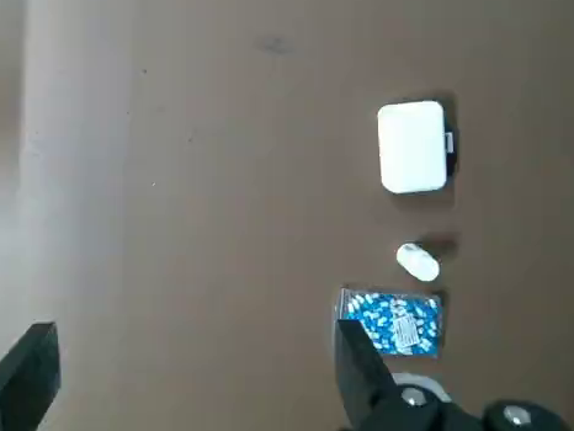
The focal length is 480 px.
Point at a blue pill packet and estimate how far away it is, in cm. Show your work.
Location: (402, 323)
Endpoints: (387, 355), (392, 293)
Size in the image = sqrt((392 - 387)^2 + (355 - 293)^2) = 62 px
Real size: about 8.2 cm
Depth = focal length * real size / size in the image = 480 * 8.2 / 62 = 63.5 cm
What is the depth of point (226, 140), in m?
0.601
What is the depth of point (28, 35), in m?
0.580
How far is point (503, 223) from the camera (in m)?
0.622
